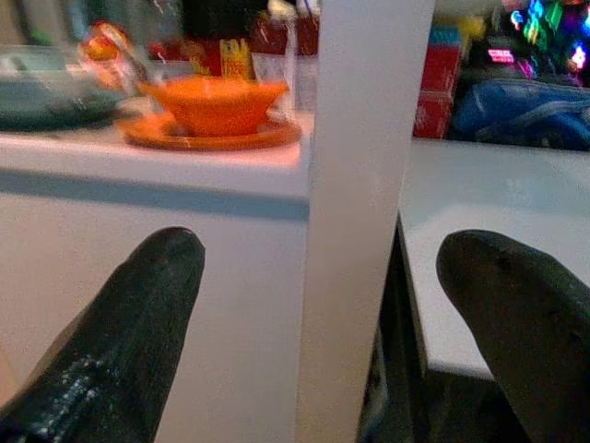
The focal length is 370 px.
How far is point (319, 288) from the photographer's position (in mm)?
437

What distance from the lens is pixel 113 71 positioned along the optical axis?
0.73 metres

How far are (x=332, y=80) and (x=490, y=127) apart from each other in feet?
2.28

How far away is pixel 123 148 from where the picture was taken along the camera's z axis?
0.41 meters

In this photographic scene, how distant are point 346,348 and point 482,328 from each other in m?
0.41

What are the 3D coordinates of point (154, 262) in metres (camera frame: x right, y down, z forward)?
(-0.029, 0.009, 0.077)

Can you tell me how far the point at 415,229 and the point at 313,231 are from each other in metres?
0.12

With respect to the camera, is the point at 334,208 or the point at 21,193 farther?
the point at 21,193

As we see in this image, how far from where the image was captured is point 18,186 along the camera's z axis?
472 millimetres

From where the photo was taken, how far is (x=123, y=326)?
0.06m

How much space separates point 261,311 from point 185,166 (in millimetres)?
205

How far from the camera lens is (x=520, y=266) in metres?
0.07

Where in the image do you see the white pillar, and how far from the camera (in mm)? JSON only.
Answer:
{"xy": [364, 138], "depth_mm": 347}

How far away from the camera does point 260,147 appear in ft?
1.42

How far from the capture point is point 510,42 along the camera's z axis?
0.87m

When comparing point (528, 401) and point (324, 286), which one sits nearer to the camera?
point (528, 401)

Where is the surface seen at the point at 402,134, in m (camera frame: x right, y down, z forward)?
(0.098, -0.075, 0.337)

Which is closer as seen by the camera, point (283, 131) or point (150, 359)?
point (150, 359)
